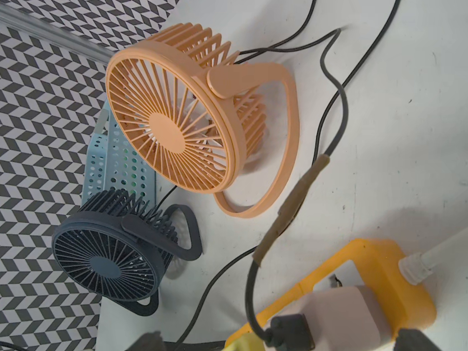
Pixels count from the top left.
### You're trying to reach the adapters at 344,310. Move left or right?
Right, no doubt.

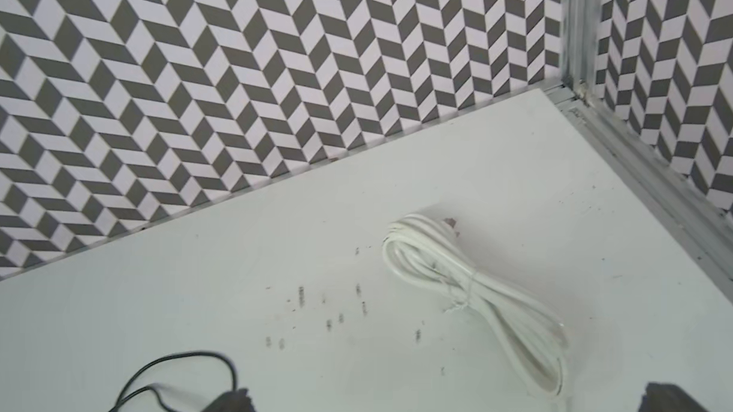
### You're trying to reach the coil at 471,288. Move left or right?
Right, no doubt.

